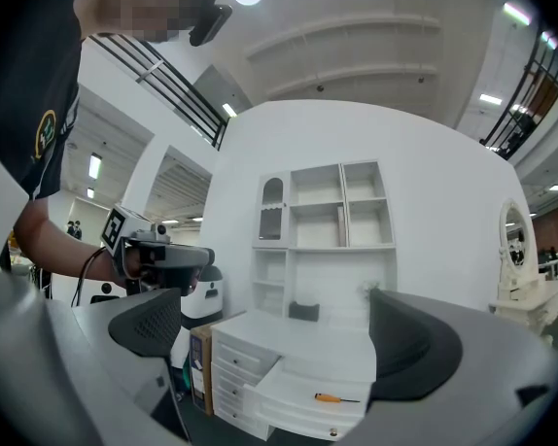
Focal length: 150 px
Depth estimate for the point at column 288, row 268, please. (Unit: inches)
40.0
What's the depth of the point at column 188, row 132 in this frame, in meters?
1.599
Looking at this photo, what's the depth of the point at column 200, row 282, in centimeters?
96.5
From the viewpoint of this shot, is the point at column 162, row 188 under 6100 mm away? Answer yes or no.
yes
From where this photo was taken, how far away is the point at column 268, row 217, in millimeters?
1155
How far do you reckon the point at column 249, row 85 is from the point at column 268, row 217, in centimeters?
467.6
